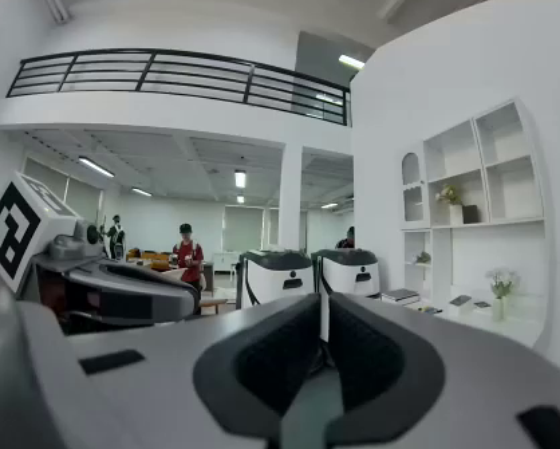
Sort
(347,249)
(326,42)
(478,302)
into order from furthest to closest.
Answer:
(326,42)
(347,249)
(478,302)

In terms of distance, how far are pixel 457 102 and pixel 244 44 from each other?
3439 millimetres

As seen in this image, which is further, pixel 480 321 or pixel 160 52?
pixel 160 52

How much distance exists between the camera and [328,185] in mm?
4803

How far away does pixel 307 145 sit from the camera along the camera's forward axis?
2.51 m

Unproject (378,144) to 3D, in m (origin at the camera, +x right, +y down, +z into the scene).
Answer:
(1.107, -0.914, 1.990)

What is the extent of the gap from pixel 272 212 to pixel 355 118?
4.04 m

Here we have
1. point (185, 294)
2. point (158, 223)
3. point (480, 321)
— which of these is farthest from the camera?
point (158, 223)

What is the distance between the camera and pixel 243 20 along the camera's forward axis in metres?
2.70

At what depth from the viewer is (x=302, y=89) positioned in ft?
9.21

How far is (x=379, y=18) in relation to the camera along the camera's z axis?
2686 millimetres

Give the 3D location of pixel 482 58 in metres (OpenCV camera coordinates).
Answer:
(1.365, -1.143, 0.651)

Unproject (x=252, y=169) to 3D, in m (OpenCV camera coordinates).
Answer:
(-0.572, -1.084, 3.996)

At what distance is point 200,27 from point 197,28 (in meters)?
0.06

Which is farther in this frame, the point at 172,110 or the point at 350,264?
the point at 172,110

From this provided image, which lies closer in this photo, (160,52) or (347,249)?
(347,249)

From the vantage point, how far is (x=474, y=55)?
70.3cm

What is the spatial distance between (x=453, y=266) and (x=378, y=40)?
15.109ft

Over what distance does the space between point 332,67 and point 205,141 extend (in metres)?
2.90

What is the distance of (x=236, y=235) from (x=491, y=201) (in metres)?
5.99

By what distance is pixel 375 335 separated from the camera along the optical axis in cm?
7.0

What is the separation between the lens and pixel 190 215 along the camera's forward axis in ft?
20.63

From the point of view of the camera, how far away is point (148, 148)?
3.15 meters
